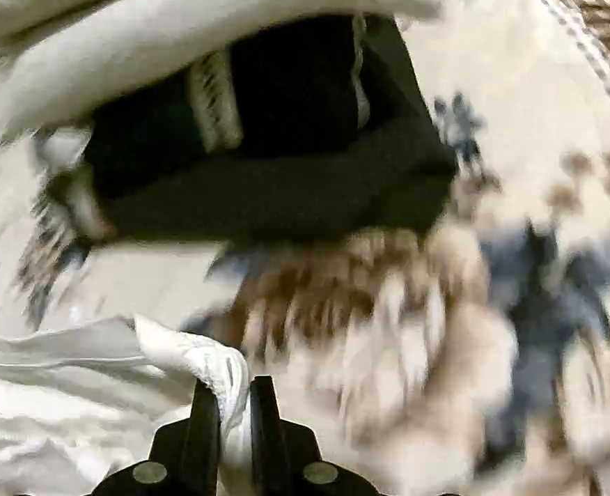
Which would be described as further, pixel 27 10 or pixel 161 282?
pixel 161 282

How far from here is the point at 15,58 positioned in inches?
8.76

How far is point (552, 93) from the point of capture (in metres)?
0.304

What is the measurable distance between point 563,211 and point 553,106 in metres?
0.102

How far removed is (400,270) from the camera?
0.916ft

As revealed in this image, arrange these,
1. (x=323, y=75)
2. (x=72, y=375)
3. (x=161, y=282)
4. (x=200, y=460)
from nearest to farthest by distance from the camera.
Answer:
1. (x=200, y=460)
2. (x=72, y=375)
3. (x=323, y=75)
4. (x=161, y=282)

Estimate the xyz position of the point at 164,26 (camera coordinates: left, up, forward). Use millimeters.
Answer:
(68, 118, 195)

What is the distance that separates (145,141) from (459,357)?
0.243 m

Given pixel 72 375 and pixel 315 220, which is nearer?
pixel 72 375

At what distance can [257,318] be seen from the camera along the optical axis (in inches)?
11.73

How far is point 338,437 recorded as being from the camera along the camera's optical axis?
0.816ft

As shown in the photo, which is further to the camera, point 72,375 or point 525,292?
point 525,292

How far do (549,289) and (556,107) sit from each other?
0.517 feet

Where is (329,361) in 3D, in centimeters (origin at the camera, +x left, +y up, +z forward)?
(-1.7, -7.3, 27.0)

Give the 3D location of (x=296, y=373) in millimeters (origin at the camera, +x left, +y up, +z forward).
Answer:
(4, -82, 273)

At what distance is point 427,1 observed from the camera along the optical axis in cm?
18.1

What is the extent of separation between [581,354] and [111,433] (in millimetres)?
267

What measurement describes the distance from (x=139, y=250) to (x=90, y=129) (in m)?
0.129

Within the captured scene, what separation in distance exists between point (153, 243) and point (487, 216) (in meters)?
0.271

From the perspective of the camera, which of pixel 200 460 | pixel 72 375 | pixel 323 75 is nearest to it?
pixel 200 460

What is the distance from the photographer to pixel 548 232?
0.844 ft

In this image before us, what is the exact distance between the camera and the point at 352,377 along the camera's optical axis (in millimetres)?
262

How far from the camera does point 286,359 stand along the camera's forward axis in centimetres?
27.9
